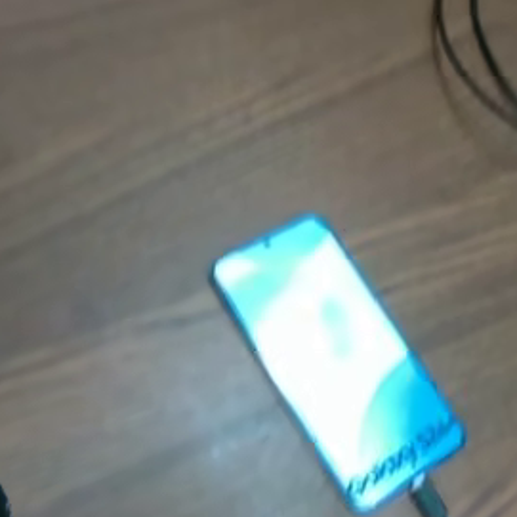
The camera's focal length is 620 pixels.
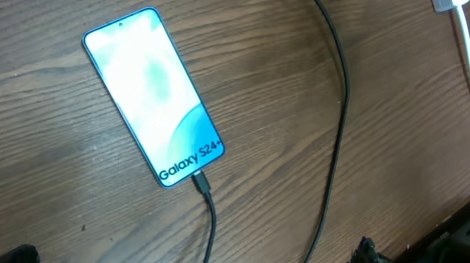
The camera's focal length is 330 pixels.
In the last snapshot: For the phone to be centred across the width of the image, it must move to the right.
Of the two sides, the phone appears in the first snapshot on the right.
